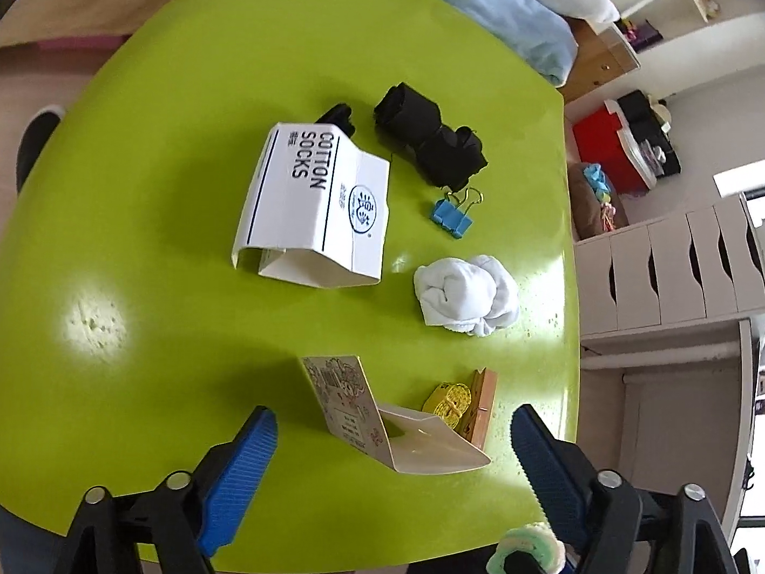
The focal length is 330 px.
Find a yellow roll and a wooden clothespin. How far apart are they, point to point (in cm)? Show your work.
Yellow roll: pixel (448, 399), depth ≈ 17.8 cm
Wooden clothespin: pixel (482, 402), depth ≈ 19.2 cm
Offset across the image ≈ 2.4 cm
Depth offset = 19.2 − 17.8 = 1.4 cm
Straight-line distance = √(offset across the image² + depth offset²) = √(2.4² + 1.4²) = 2.8 cm
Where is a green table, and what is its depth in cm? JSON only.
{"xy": [122, 391], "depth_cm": 10.5}
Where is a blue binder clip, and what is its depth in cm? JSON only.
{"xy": [452, 217], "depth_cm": 20.6}
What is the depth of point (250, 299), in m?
0.142
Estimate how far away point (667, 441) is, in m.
0.986
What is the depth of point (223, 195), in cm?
13.8
